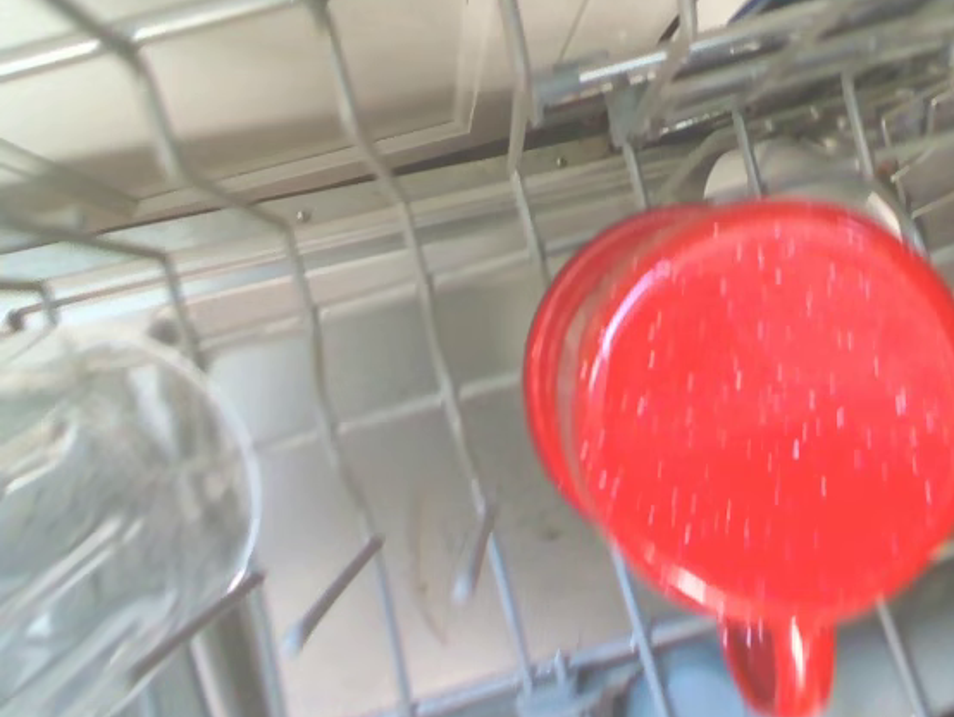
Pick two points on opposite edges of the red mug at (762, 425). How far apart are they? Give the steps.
Real size ≈ 7.8 cm
Edge pixels: (622, 551), (934, 272)
Size in pixels = √((934 − 622)² + (551 − 272)²) = 419 px
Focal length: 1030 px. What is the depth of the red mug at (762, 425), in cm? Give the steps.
Distance from the camera = focal length × real size / size in pixels = 1030 × 7.8 / 419 = 19.2 cm
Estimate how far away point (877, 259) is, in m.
0.19
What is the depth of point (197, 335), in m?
0.53
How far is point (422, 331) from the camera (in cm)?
57.8
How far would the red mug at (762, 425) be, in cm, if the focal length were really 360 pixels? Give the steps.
Distance from the camera = focal length × real size / size in pixels = 360 × 7.8 / 419 = 6.7 cm
